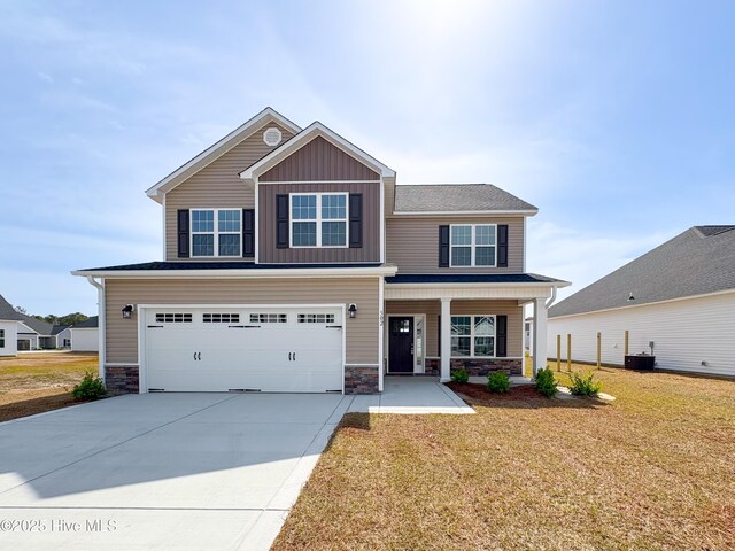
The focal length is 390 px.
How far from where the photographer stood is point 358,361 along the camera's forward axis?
10359 mm

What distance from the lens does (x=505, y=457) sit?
5535 millimetres

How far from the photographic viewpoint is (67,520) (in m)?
3.84

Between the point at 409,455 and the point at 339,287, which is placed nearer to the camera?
the point at 409,455

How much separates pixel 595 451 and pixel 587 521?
96.9 inches

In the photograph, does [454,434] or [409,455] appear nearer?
[409,455]

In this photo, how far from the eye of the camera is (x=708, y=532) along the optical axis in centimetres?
366

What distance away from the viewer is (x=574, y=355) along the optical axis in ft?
82.9

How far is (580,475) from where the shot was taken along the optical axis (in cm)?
491

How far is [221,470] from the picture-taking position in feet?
16.7

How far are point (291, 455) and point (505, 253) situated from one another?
10.9m

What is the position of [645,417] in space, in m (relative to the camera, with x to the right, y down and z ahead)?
(5.85, 2.98, 8.17)

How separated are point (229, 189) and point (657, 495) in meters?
12.6

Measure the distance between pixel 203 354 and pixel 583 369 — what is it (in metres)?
17.0

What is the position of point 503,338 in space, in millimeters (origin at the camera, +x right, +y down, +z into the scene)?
(4936, 2270, 14102)

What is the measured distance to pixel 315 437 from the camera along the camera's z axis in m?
6.45

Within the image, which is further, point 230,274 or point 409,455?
point 230,274

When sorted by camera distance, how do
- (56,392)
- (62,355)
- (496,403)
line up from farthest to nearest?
1. (62,355)
2. (56,392)
3. (496,403)

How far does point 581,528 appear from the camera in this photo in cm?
366

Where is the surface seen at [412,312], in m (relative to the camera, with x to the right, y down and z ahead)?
(1.66, 1.37, 14.23)

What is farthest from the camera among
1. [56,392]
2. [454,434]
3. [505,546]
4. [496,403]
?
[56,392]

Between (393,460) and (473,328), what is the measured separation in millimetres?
9581

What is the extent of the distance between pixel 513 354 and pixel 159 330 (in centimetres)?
1163
